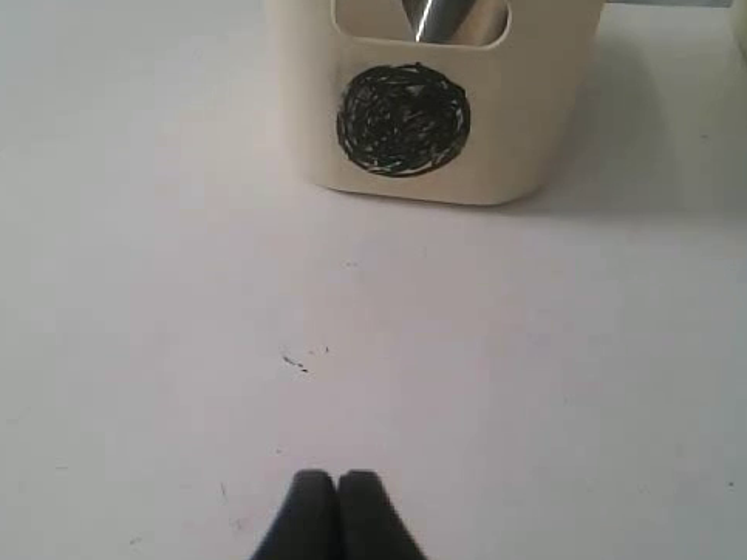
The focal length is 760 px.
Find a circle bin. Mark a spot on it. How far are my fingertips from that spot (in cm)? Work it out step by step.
Where the fingertips would meet: pixel (335, 526), depth: about 12.0 cm
Circle bin: pixel (422, 93), depth: about 36.8 cm
Ahead = object depth - fingertip depth = 36.8 - 12.0 = 24.8 cm
Right of the fingertips: about 4.5 cm
Down from the fingertips: about -14.2 cm
Straight-line distance = sqrt(ahead^2 + right^2 + down^2) = sqrt(24.8^2 + 4.5^2 + (-14.2)^2) = 28.9 cm
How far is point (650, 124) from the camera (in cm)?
50.4
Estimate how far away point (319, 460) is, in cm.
29.3
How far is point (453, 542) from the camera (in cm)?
26.7
